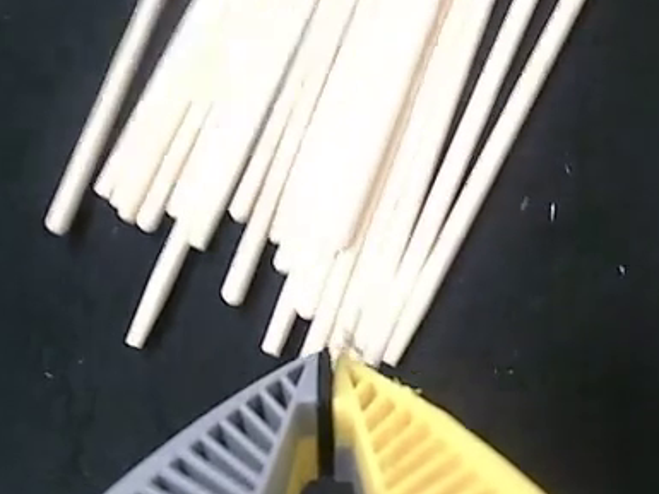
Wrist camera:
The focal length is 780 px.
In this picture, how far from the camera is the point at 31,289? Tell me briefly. In camera coordinates, the point at 31,289 has a depth of 236 mm.
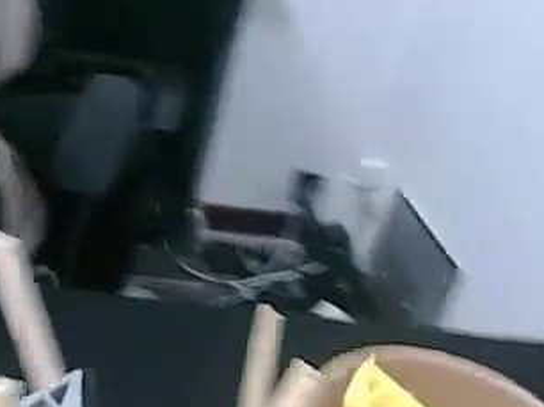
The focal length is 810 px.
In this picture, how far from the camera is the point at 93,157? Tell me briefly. In camera coordinates, the point at 93,157 has a depth of 868 mm.
